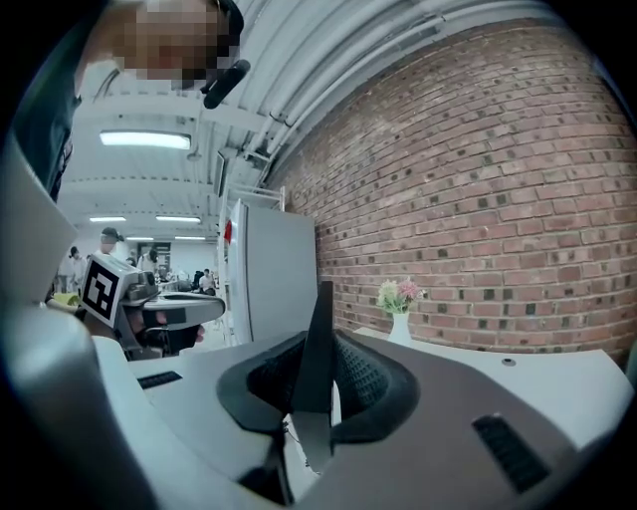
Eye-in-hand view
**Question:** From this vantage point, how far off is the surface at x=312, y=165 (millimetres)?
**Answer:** 1332 millimetres.

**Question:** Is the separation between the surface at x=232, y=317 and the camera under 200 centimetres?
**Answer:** Yes.

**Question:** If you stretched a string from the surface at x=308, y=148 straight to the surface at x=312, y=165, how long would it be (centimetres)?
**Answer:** 27.9 centimetres.

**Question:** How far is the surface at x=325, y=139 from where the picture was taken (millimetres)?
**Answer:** 1179 millimetres.

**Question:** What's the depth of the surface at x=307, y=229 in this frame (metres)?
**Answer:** 1.109 metres.

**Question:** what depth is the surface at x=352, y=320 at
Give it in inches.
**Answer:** 37.1 inches.

